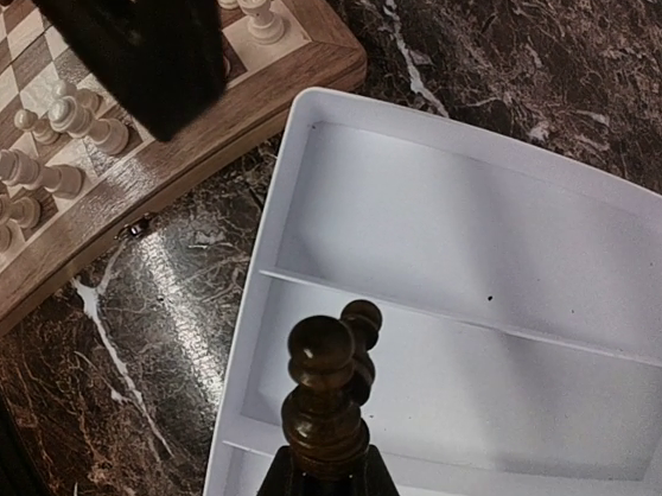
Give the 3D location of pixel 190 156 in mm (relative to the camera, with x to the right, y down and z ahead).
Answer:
(-65, -43, 178)

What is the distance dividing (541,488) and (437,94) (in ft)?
0.71

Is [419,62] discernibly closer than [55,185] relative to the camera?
No

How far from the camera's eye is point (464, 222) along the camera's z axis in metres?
0.19

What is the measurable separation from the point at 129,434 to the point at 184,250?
11.5 centimetres

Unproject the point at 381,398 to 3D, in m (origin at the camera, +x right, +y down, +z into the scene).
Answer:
(0.025, 0.074, 0.191)

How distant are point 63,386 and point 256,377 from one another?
0.427ft

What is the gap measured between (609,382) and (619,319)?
36 mm

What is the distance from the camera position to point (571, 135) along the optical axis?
0.627ft

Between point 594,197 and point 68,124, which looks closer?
point 68,124

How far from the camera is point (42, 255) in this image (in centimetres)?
18.1

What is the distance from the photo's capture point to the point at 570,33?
0.19 m

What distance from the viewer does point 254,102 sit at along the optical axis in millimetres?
177

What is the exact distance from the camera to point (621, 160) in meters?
0.19

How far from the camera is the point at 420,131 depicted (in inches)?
7.01

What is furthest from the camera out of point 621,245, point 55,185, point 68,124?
point 621,245

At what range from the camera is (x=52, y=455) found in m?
0.20
